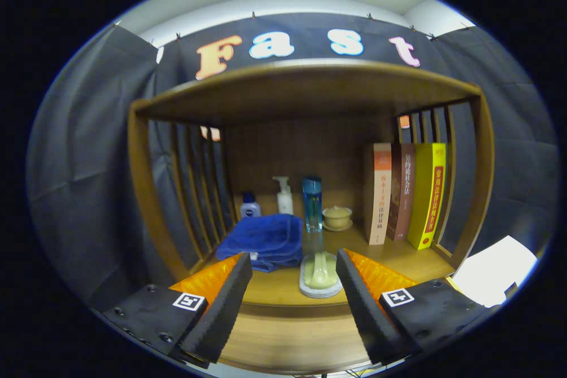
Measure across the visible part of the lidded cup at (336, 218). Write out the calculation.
Actual size ~ 8.8 cm
Edges: (323, 218), (351, 218)
Size in pixels = 351 - 323 = 28 px
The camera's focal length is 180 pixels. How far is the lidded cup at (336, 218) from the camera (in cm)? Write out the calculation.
Depth = focal length * actual size / size in pixels = 180 * 8.8 / 28 = 56.6 cm
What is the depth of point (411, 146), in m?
0.384
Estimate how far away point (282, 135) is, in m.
0.608
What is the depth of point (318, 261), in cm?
32.5
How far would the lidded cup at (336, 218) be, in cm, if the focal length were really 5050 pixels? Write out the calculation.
Depth = focal length * actual size / size in pixels = 5050 * 8.8 / 28 = 1587.1 cm
